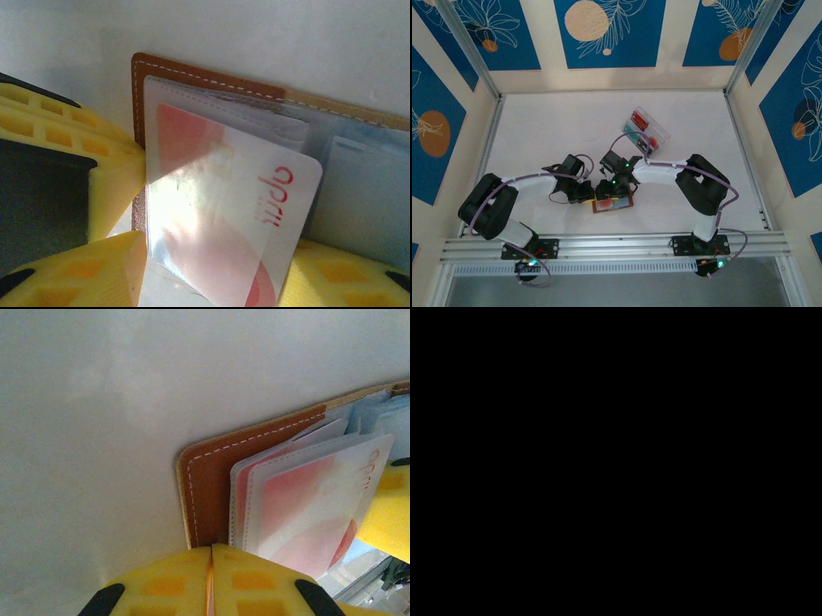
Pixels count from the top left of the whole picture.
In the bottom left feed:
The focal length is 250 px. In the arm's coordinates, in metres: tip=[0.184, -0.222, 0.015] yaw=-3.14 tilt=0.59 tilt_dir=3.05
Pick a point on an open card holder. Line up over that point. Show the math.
Open card holder: at (206, 477)
Spot straight below the gripper: (207, 553)
Error right in the picture ≈ -0.003 m
Error up in the picture ≈ 0.038 m
Picture right, in the arm's axes = (cos(yaw), sin(yaw)) = (cos(-3.14), sin(-3.14)) = (-1.000, -0.002)
Picture up, in the arm's axes = (-sin(yaw), cos(yaw)) = (0.002, -1.000)
Move = error right * picture right + error up * picture up = -0.003 * (-1.000, -0.002) + 0.038 * (0.002, -1.000) = (0.003, -0.038) m
Target = tip + move = (0.184, -0.222) + (0.003, -0.038) = (0.187, -0.260) m
Distance to move = sqrt(0.003^2 + (-0.038)^2) = 0.038 m
Lined up before moving (within 0.02 m)? 0.038 >= 0.02, so no
